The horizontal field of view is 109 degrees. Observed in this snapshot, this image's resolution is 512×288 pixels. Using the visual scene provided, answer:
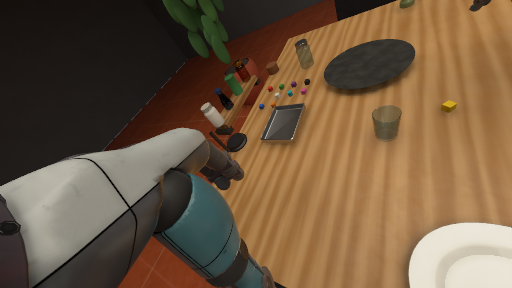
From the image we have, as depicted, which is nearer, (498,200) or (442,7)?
(498,200)

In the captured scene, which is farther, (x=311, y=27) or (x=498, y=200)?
(x=311, y=27)

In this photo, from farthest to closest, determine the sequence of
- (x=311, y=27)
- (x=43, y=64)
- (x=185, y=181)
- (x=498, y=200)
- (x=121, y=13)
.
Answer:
(x=121, y=13) > (x=43, y=64) > (x=311, y=27) > (x=498, y=200) > (x=185, y=181)

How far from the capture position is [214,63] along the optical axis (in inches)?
176.73

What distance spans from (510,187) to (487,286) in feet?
0.668

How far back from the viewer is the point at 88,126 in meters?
4.239

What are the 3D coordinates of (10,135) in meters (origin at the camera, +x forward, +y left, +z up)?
(3.367, 4.519, 0.156)

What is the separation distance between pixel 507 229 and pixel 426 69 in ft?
1.732

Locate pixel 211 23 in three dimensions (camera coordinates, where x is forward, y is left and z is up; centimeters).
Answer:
(186.6, 45.4, 122.9)

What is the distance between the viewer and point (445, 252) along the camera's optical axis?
343 mm

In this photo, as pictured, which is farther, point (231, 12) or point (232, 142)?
point (231, 12)

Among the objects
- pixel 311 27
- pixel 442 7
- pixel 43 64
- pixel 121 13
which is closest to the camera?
pixel 442 7

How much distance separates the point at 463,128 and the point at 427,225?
11.08 inches

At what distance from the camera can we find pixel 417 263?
35.0 cm

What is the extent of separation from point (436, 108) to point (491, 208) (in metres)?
0.293

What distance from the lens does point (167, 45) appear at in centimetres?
571.2

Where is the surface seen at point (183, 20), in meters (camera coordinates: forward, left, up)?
(1.802, 0.714, 1.217)

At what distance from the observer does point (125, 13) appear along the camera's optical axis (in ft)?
15.739

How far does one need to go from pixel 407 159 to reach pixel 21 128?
224.41 inches

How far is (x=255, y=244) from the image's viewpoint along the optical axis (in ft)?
1.763

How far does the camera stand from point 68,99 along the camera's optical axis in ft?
13.020

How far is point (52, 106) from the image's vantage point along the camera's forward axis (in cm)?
378.2

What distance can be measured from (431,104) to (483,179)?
25.0 centimetres
